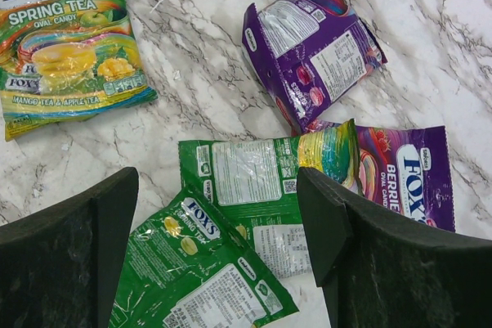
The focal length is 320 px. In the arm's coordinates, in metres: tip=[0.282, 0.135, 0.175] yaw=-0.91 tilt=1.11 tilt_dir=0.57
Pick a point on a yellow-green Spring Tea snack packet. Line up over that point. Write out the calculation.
Yellow-green Spring Tea snack packet: at (65, 62)
Going straight down, the gripper lands at: (194, 188)
Gap right in the image ≈ -0.113 m
Gap up in the image ≈ 0.107 m
Image right, in the arm's axes = (cos(yaw), sin(yaw)) = (cos(-0.91), sin(-0.91)) = (0.614, -0.790)
Image up, in the arm's axes = (-sin(yaw), cos(yaw)) = (0.790, 0.614)
Move = gap right * image right + gap up * image up = -0.113 * (0.614, -0.790) + 0.107 * (0.790, 0.614) = (0.015, 0.155) m
Goal = tip + move = (0.282, 0.135) + (0.015, 0.155) = (0.297, 0.290) m
Length of the move = sqrt(0.015^2 + 0.155^2) = 0.156 m
Already lined up (within 0.02 m)? 0.156 >= 0.02, so no
